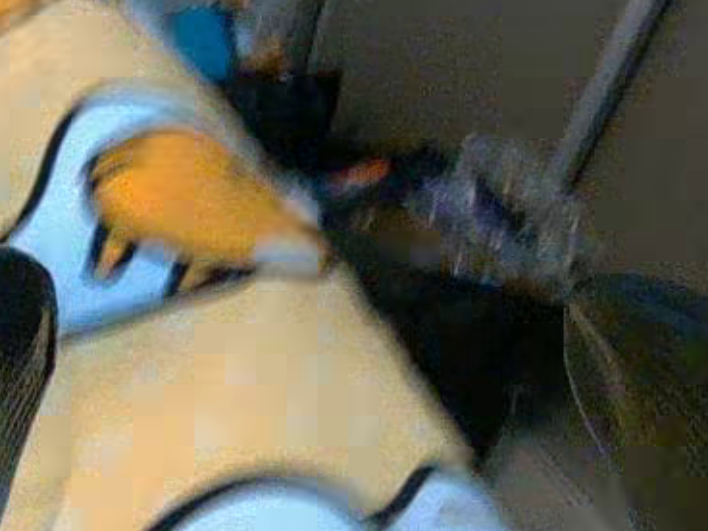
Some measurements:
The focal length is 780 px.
**is the surface at (66, 95) further away than 5.2 inches from cam
Reply YES or NO.**
YES

**Please estimate how far the surface at (66, 95) lies from the surface at (114, 428). Roughly is fine. Write numbers in words.**
six inches

**How far does the surface at (139, 168) sit from the surface at (318, 455)? Roughly is fine. Write numbers in words.**
five inches

**What distance separates the surface at (318, 455) from the camera? Roughly is fine. Write numbers in words.**
nine inches

**How far from the camera would you say the surface at (166, 495) is? Roughly is fine. Write numbers in words.**
eight inches

**Range to the surface at (680, 508)? Roughly is fine. Write numbers in words.**
three inches

**What distance is the surface at (114, 428) from the camera at? Roughly is fine. Write numbers in words.**
eight inches

